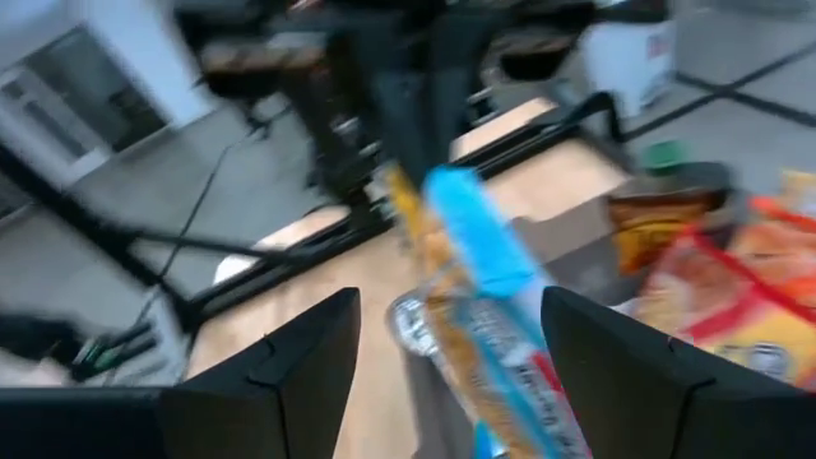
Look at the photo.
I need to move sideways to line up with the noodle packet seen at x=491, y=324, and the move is 14mm right.
